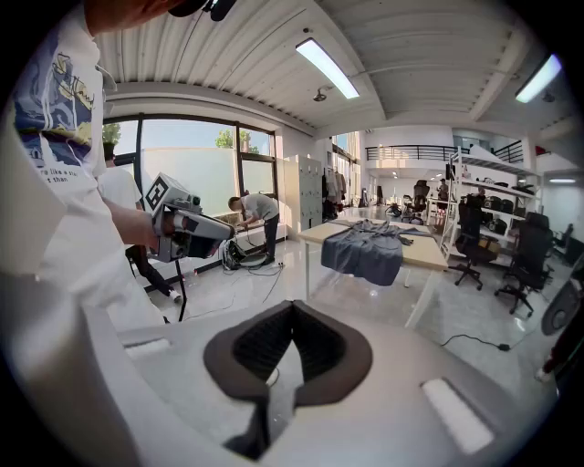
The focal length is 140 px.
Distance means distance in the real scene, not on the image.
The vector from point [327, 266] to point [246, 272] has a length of 139.6 centimeters.
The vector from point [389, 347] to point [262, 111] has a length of 336.7 centimeters.
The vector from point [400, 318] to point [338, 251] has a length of 98.2 centimeters.
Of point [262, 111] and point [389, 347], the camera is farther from point [262, 111].
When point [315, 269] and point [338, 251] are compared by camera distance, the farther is point [315, 269].
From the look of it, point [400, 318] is 96.4 centimeters from the camera.
